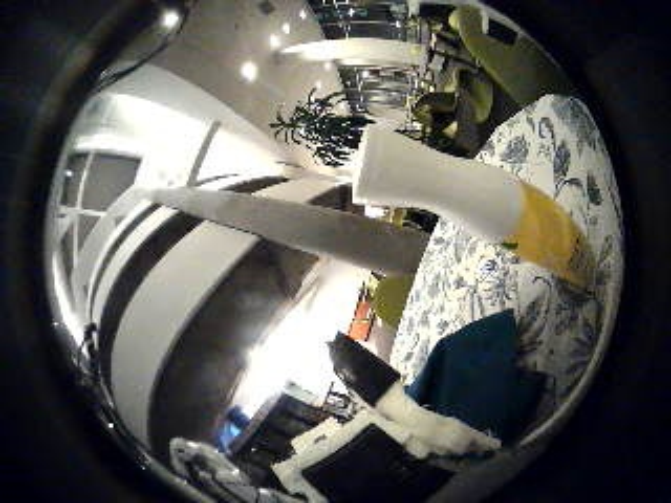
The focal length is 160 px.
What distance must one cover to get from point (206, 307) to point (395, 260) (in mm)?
2162

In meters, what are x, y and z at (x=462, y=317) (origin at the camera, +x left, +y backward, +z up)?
(-0.265, -0.254, -0.145)

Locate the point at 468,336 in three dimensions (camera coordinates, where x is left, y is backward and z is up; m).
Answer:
(-0.150, -0.127, -0.099)

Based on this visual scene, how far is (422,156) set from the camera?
67 millimetres

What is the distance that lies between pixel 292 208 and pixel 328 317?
422.3 cm

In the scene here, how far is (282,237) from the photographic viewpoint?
6.511 feet

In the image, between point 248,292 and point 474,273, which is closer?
point 474,273

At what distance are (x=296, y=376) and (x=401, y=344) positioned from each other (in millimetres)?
4511

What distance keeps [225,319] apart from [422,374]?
2.34m

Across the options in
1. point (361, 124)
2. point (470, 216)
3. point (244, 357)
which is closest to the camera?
point (470, 216)

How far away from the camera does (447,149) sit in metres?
1.20

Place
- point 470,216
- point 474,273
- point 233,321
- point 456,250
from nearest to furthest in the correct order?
1. point 470,216
2. point 474,273
3. point 456,250
4. point 233,321

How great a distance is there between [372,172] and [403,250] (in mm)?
1754

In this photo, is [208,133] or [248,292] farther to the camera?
[208,133]

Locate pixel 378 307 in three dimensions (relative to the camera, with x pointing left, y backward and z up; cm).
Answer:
(-39.1, -132.5, -52.3)

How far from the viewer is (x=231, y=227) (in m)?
2.23

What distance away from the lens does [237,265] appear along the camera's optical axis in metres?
1.76

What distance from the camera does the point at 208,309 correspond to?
1.44 meters

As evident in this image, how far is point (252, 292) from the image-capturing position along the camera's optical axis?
2157 mm

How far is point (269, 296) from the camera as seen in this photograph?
102.61 inches

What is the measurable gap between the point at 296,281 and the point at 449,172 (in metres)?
3.49

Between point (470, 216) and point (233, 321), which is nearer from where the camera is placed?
point (470, 216)

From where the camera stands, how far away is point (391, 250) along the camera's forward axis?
1.69 metres
